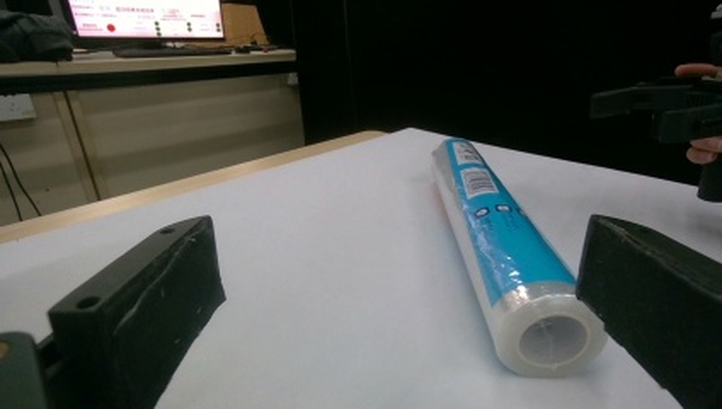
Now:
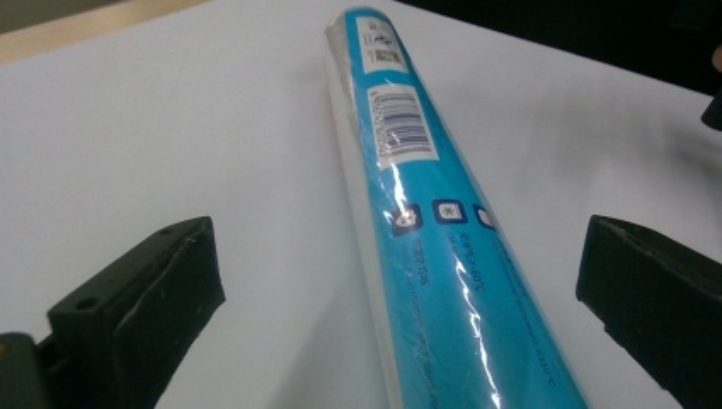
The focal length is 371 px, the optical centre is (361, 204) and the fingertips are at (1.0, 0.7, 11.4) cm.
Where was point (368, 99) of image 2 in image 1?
[461, 174]
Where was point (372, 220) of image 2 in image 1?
[466, 226]
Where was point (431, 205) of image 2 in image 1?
[494, 206]
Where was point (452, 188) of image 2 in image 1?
[505, 201]
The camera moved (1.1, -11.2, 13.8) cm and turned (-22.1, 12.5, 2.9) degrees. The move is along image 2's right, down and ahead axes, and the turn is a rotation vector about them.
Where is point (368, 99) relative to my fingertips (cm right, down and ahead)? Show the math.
In image 1: (461, 174)
Lens distortion: small
Without the rotation = (461, 174) rotated by (22.1, -12.5, -2.9) degrees = (378, 17)
Shift in y = 17 - 99 = -82 px
Pixels from centre = 17 - 204 = -187 px
Depth = (focal length * move down - pixels from centre * move ahead) / shift = (371 * (-11.2) - (-187) * 13.8) / (-82) = (-4155.2 - (-2580.6)) / (-82) = -1574.6 / (-82) = 19.2 cm
Right of the camera = (x - centre x) * depth / focal length = (368 - 361) * 19.2 / 371 = 0.4 cm
Down from the camera = (y - centre y) * depth / focal length = (99 - 204) * 19.2 / 371 = -5.4 cm
From the fingertips = (right, down, depth) - fingertips = (0.4, -5.4, 19.2) - (1.0, 0.7, 11.4) = (-0.6, -6.1, 7.8) cm
Would closing now pinch that exact spot? no
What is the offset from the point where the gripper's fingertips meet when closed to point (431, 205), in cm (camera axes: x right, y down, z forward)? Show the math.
In image 1: (494, 206)
Lens distortion: small
Without the rotation = (494, 206) rotated by (22.1, -12.5, -2.9) degrees = (410, 54)
Shift in y = 54 - 205 = -151 px
Pixels from centre = 54 - 204 = -150 px
Depth = (focal length * move down - pixels from centre * move ahead) / shift = (371 * (-11.2) - (-150) * 13.8) / (-151) = (-4155.2 - (-2070)) / (-151) = -2085.2 / (-151) = 13.8 cm
Right of the camera = (x - centre x) * depth / focal length = (431 - 361) * 13.8 / 371 = 2.6 cm
Down from the camera = (y - centre y) * depth / focal length = (205 - 204) * 13.8 / 371 = 0.0 cm
From the fingertips = (right, down, depth) - fingertips = (2.6, 0.0, 13.8) - (1.0, 0.7, 11.4) = (1.6, -0.7, 2.4) cm
Would closing now pinch that exact spot? no
